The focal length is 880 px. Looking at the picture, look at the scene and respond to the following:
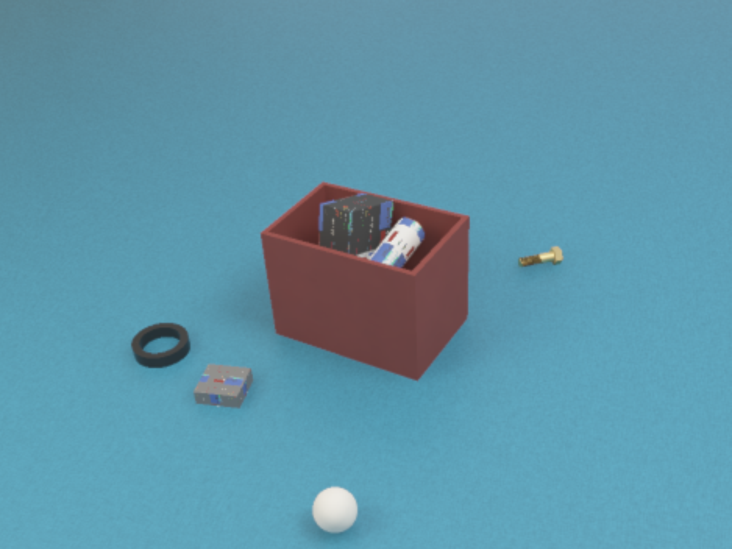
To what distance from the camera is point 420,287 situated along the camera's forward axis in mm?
1408

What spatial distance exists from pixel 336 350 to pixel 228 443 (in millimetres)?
276

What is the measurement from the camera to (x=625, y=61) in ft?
8.540

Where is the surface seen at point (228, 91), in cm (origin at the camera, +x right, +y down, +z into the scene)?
(-40.3, -53.6, 260.9)

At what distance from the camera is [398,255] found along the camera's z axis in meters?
1.487

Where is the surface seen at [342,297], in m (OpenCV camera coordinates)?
(-0.040, 0.039, 1.487)

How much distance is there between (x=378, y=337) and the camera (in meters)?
1.494

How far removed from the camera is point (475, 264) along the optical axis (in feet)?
5.859

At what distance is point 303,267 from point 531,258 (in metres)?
0.503

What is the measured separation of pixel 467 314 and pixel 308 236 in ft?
1.081

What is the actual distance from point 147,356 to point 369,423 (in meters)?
0.434

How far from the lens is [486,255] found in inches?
71.33

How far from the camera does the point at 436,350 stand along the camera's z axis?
5.049ft

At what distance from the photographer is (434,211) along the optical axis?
1.537 meters

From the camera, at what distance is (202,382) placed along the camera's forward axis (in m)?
1.485

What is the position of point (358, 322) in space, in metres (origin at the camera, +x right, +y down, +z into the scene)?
(-0.013, 0.082, 1.500)
